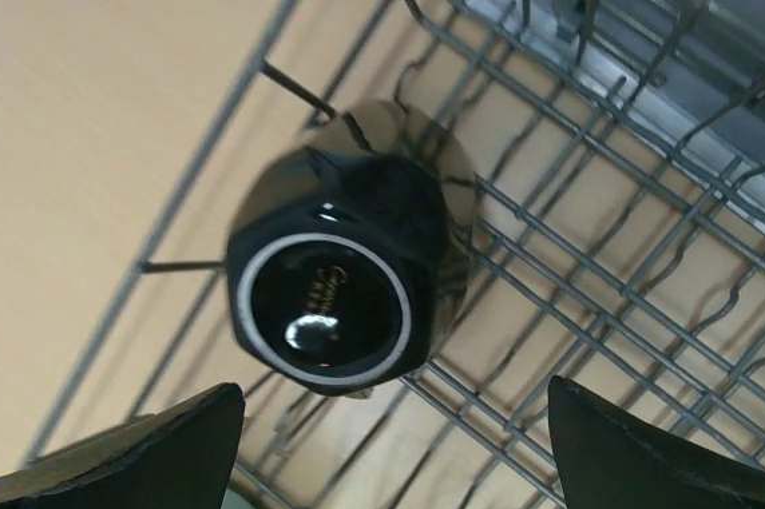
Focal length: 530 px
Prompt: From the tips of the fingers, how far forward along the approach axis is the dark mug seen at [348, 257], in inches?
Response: About 0.8in.

